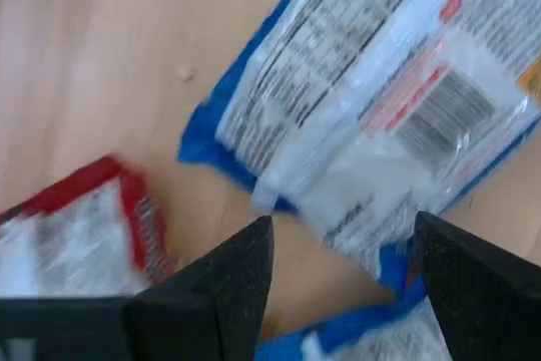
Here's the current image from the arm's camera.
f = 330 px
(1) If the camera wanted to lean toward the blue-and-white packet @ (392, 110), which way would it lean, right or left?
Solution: right
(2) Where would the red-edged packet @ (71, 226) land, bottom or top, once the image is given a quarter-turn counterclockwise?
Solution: bottom
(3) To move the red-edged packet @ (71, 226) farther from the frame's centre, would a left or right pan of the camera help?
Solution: right
